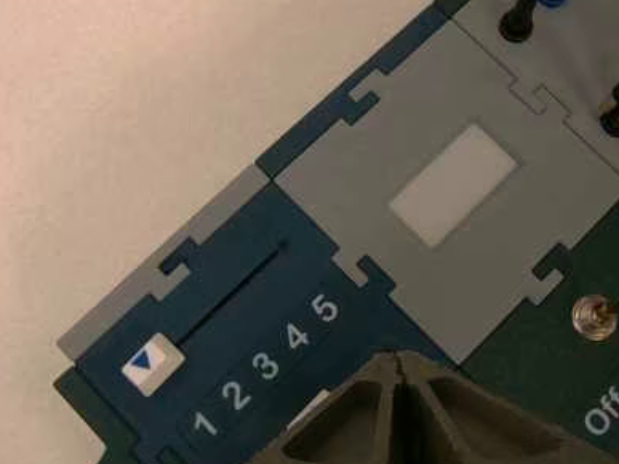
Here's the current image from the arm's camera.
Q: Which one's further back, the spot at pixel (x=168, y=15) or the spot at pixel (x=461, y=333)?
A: The spot at pixel (x=168, y=15).
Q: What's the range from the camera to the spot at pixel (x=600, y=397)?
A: 250 mm.
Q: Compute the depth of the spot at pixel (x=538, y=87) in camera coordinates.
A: 278 mm.
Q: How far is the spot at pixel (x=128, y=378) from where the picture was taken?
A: 243 mm.
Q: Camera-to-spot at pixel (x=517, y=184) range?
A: 269 mm.
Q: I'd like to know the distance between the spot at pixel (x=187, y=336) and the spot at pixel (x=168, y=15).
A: 206 mm.
